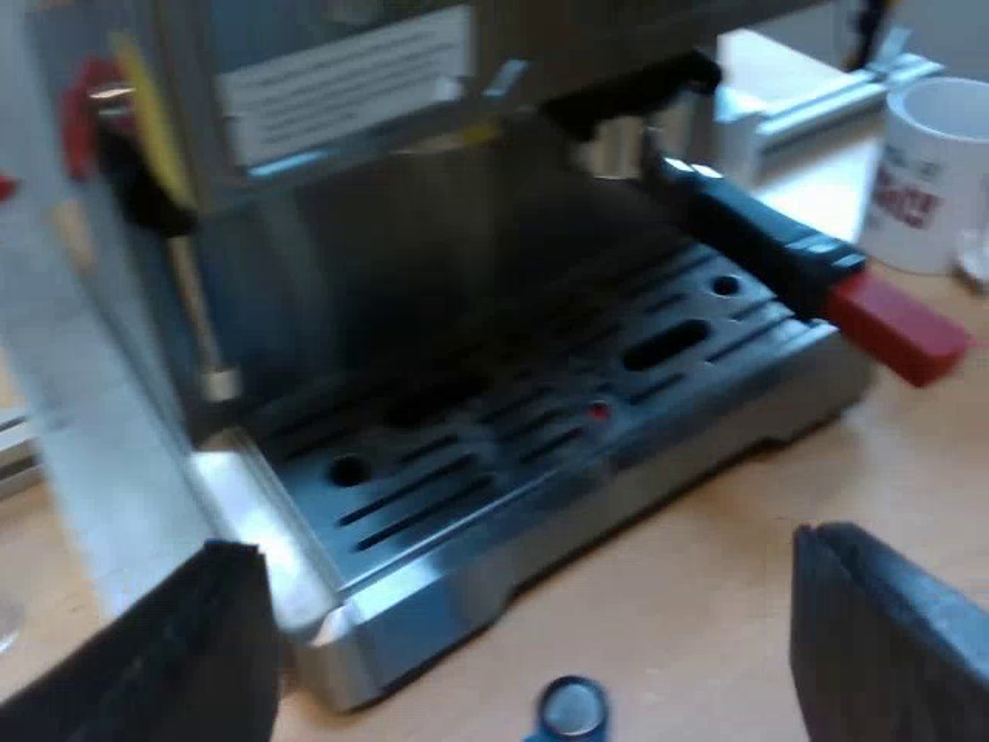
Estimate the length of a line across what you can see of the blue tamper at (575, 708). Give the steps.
True size ≈ 2.8 cm
Opposite edges: (536, 708), (609, 708)
Size in the image = 609 - 536 = 73 px
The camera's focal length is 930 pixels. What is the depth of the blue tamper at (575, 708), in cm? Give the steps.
Depth = focal length * true size / size in the image = 930 * 2.8 / 73 = 35.7 cm
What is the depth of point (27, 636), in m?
0.420
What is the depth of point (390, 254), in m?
0.433
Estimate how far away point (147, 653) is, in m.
0.088
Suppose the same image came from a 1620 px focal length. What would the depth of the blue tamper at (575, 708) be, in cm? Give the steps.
Depth = focal length * true size / size in the image = 1620 * 2.8 / 73 = 62.1 cm
